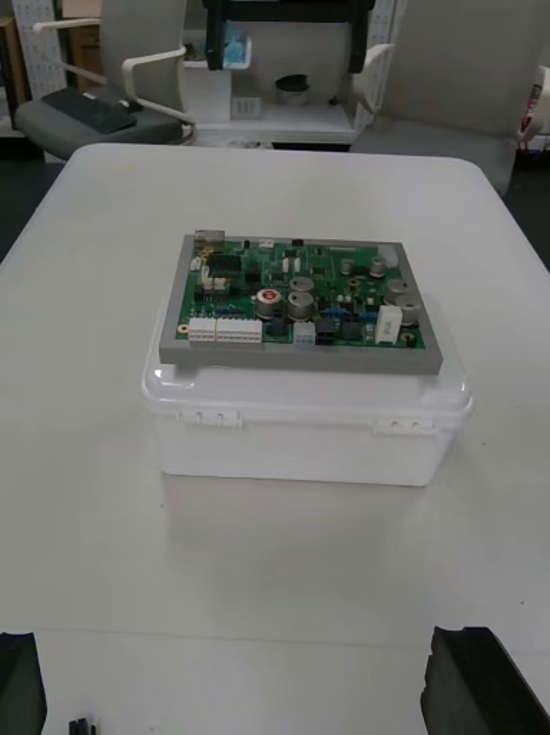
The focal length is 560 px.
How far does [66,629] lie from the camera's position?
0.369m

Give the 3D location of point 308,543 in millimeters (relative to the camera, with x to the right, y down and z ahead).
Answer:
(26, 139, 436)

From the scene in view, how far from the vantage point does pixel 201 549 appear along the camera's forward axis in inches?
16.70

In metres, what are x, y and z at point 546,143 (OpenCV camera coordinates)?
(1.187, -0.978, 2.551)

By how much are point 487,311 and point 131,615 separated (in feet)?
1.766

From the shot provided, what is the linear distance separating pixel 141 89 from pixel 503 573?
1.729 m

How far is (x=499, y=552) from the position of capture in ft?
1.455

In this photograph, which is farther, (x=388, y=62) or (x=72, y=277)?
(x=388, y=62)

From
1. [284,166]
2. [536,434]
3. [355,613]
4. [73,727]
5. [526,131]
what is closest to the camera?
[73,727]

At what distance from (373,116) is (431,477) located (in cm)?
173.0

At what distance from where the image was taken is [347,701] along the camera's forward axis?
35.0 cm

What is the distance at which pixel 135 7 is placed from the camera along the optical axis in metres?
1.705

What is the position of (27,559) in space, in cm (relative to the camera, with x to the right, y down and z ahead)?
(-18.5, 14.4, 40.5)

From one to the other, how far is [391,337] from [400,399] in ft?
0.150

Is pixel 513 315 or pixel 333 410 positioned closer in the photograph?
pixel 333 410

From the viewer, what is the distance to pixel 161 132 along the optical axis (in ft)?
5.797

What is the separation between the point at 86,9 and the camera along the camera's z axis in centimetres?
215.1

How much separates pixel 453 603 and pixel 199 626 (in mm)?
184

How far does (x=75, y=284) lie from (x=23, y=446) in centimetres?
26.2

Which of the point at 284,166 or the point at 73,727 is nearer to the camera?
the point at 73,727

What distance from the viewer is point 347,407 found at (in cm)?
40.0

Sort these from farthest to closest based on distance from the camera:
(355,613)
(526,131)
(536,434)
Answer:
(526,131)
(536,434)
(355,613)

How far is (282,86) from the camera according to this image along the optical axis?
2.680 metres
